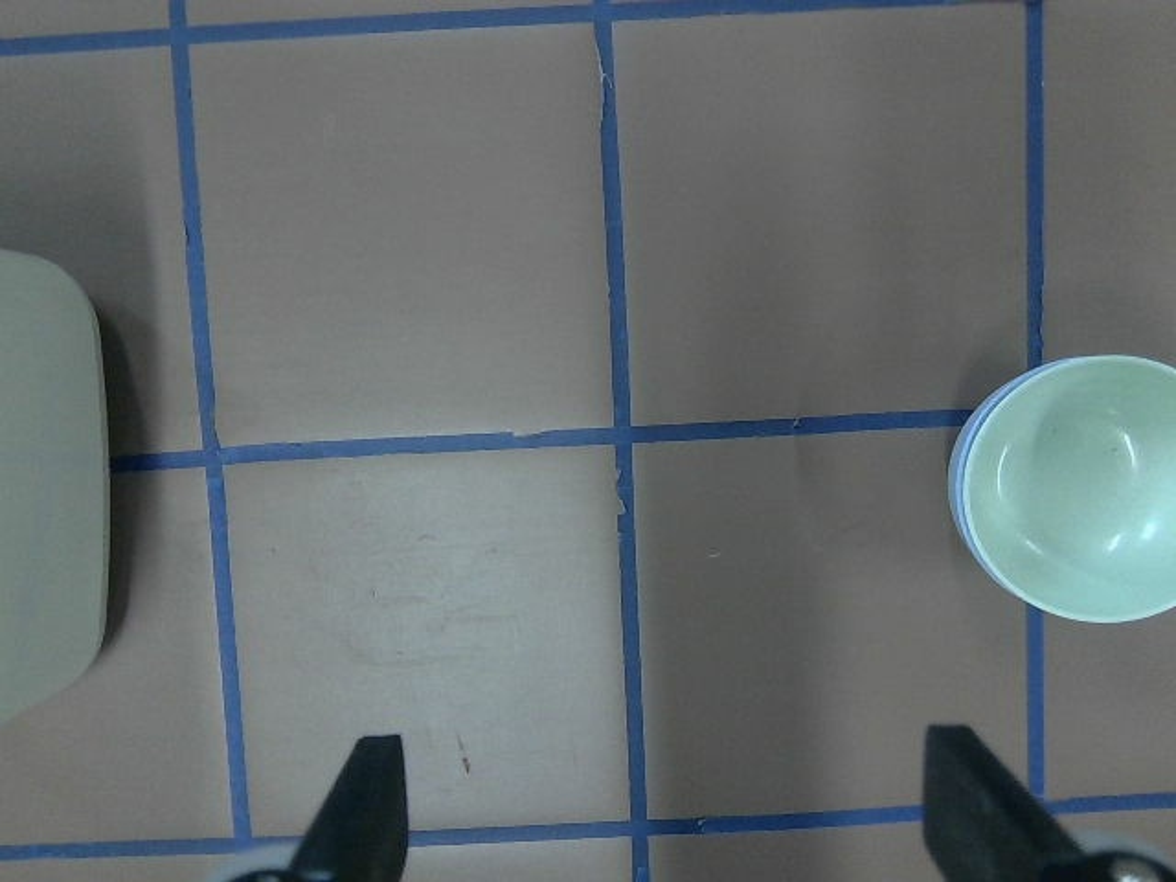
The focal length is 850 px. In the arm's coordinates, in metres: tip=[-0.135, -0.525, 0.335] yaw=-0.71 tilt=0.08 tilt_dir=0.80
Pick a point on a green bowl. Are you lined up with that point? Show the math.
Green bowl: pixel (1062, 460)
Going straight down, the gripper lands at: (616, 524)
Gap right in the image: about 0.256 m
Gap up in the image: about 0.034 m
Image right, in the arm's axes = (cos(yaw), sin(yaw)) = (cos(-0.71), sin(-0.71)) = (0.758, -0.652)
Image up, in the arm's axes = (-sin(yaw), cos(yaw)) = (0.652, 0.758)
Move = gap right * image right + gap up * image up = 0.256 * (0.758, -0.652) + 0.034 * (0.652, 0.758) = (0.216, -0.141) m
New position = tip + move = (-0.135, -0.525) + (0.216, -0.141) = (0.081, -0.666) m
Distance to move = sqrt(0.216^2 + (-0.141)^2) = 0.258 m
Lined up (within 0.02 m)? 0.258 >= 0.02, so no
